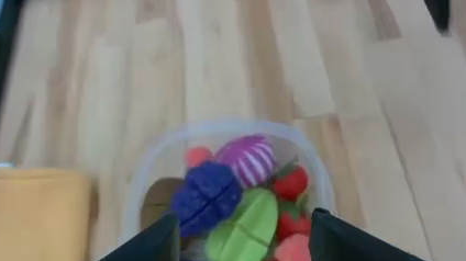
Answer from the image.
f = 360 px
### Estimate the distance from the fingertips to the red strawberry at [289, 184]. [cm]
~20.3 cm

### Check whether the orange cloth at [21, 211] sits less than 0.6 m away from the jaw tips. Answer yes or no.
yes

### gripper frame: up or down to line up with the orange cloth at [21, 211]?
down

